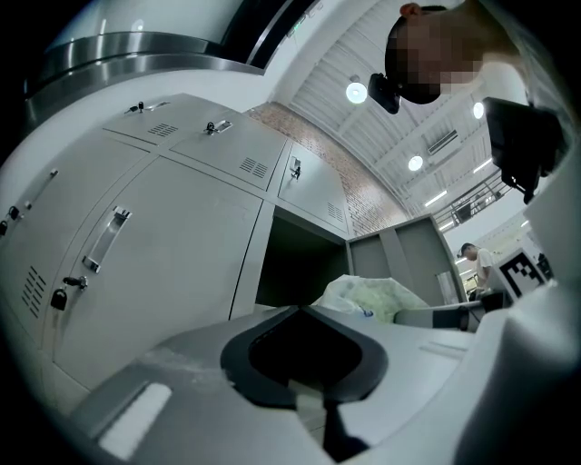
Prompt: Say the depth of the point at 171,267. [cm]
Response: Estimated at 14.7 cm.

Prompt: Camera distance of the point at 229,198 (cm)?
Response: About 24.9 cm.

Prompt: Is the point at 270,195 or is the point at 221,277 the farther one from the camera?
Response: The point at 270,195 is more distant.

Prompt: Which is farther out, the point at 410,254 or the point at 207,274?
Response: The point at 410,254 is the farther one.

